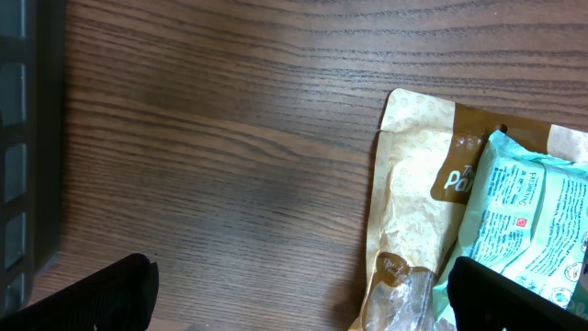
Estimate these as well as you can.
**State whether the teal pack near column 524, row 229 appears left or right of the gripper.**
Pretty sure it's right.

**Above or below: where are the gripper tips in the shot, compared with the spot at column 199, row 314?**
The gripper tips appear above the spot at column 199, row 314 in the shot.

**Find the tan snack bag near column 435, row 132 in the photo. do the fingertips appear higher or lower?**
The fingertips are lower in the photo.

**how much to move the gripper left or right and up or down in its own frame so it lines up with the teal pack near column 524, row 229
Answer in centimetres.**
It's 13.6 cm to the right and 3.8 cm down in the gripper's frame.

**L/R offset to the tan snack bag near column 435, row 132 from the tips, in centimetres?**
My estimate is 8.9 cm to the right.

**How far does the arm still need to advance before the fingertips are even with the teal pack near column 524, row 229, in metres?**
0.070 m along the approach axis.

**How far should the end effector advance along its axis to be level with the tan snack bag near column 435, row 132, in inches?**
About 4.2 in along the axis.

